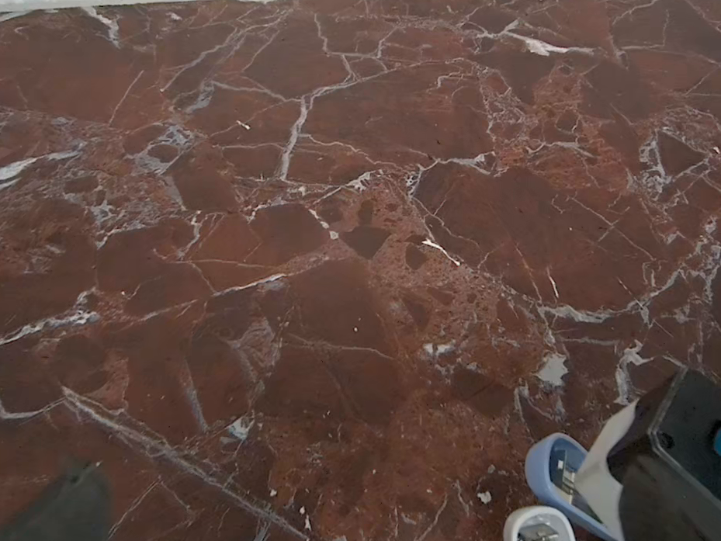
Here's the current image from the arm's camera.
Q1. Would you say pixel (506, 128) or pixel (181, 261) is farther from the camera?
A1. pixel (506, 128)

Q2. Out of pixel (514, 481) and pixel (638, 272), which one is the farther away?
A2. pixel (638, 272)

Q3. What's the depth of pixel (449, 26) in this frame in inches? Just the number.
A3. 18.2

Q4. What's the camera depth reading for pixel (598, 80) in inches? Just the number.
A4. 17.5

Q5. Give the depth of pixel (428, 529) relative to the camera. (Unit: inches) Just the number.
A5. 10.3

